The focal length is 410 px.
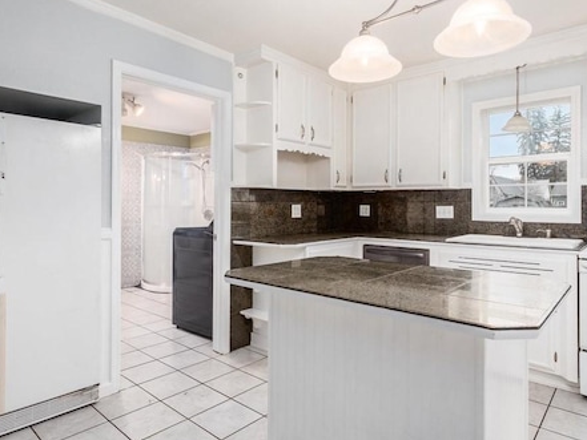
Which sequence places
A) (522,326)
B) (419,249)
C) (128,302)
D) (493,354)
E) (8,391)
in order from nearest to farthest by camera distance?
(522,326) < (493,354) < (8,391) < (419,249) < (128,302)

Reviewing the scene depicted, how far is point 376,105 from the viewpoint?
379 cm

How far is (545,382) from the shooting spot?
270cm

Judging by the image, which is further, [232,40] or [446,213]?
[446,213]

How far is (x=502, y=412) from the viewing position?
54.1 inches

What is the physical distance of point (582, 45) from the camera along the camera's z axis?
2.77m

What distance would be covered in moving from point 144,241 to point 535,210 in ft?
15.8

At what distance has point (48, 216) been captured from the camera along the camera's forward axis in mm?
2244

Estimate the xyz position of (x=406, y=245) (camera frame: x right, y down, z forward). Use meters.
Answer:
(0.89, 0.20, 3.25)

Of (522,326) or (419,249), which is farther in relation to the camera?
(419,249)

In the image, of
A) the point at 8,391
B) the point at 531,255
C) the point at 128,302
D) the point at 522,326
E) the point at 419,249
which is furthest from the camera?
the point at 128,302

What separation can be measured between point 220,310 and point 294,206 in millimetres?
1169

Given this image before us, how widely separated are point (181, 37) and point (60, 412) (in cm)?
249

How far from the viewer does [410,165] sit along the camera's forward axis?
141 inches

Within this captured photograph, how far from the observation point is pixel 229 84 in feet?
10.8

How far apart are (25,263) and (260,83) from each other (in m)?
2.07

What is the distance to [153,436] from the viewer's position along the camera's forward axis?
7.11ft

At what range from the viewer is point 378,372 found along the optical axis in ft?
4.82

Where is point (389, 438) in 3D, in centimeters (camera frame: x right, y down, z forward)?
(34, 76, 145)

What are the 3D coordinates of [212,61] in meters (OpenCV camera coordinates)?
(-0.62, -1.21, 3.18)

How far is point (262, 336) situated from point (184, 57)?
7.34 feet

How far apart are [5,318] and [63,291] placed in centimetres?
28
